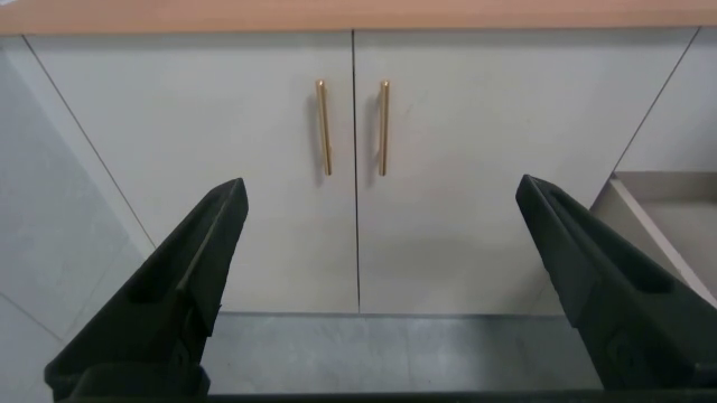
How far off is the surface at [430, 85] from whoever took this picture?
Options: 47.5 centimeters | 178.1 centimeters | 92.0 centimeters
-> 47.5 centimeters
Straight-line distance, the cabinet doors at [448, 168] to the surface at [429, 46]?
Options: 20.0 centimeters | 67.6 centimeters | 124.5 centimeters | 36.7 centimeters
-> 20.0 centimeters
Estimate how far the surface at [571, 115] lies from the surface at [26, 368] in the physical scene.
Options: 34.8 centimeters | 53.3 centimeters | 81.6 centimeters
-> 81.6 centimeters
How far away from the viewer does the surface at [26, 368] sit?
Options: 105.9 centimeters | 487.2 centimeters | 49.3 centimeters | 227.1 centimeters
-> 49.3 centimeters
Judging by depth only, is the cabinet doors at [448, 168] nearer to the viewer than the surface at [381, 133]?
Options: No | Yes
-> No
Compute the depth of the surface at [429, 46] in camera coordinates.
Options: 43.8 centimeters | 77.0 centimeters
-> 43.8 centimeters
